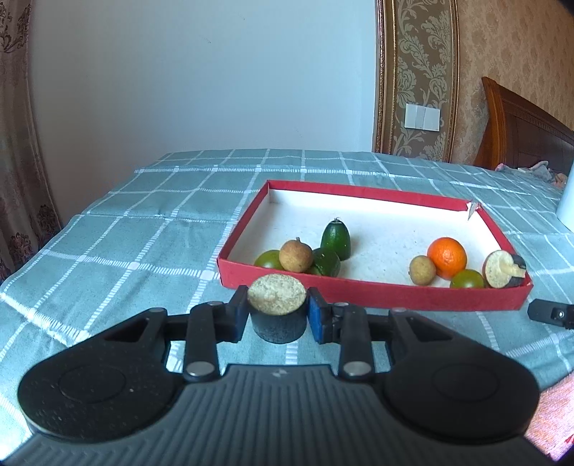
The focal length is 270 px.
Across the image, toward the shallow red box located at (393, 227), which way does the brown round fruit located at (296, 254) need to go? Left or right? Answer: right
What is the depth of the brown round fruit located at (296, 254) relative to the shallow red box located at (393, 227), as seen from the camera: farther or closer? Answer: closer
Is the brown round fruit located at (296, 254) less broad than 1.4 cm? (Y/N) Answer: N
